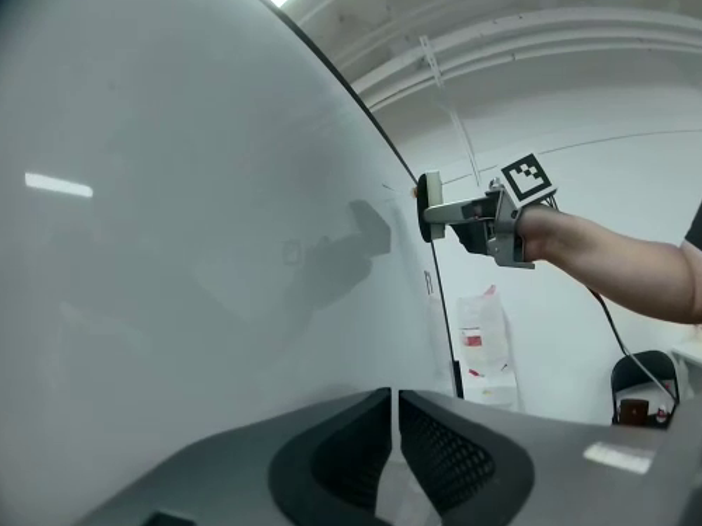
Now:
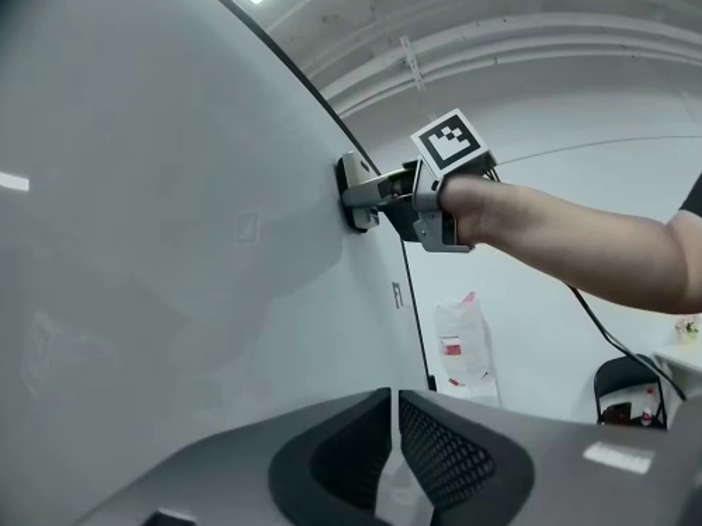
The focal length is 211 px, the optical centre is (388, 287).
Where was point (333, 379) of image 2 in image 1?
[388, 346]
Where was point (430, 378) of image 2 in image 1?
[455, 364]
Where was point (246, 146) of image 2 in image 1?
[321, 153]
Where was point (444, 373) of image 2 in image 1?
[465, 364]
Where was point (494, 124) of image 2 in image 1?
[513, 120]
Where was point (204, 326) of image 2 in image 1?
[311, 291]
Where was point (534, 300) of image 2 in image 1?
[553, 295]
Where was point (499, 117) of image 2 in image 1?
[517, 113]
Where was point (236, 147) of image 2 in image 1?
[316, 154]
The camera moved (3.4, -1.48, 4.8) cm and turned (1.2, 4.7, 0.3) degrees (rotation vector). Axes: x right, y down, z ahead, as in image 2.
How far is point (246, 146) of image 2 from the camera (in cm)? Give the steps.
In image 1: (321, 153)
Lens distortion: too large to triangulate
Estimated depth ≈ 13.7 cm
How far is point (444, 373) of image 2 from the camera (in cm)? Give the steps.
In image 1: (465, 364)
Lens distortion: small
Without the rotation = (465, 364) rotated by (-1.2, -4.7, -0.3) degrees = (447, 367)
Shift in y = 367 - 373 = -6 px, too small to triangulate
Estimated depth ≈ 118.4 cm
